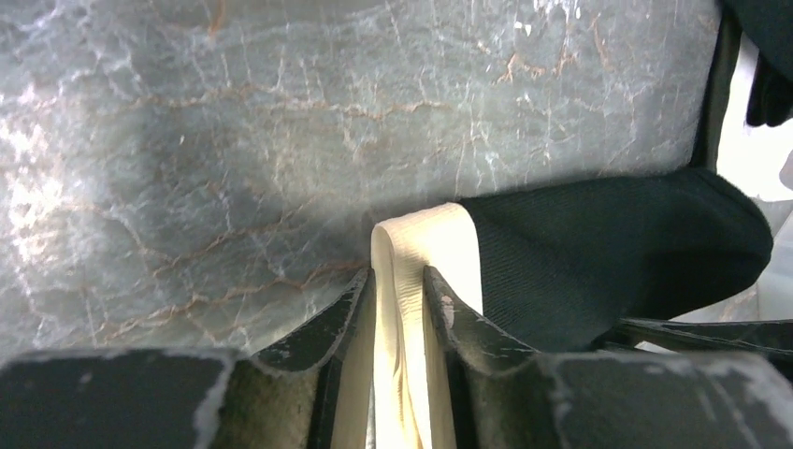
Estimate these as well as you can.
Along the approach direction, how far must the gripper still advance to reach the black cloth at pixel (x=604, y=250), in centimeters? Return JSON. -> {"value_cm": 3.8}
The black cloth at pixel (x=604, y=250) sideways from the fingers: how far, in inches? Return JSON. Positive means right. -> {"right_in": 4.1}
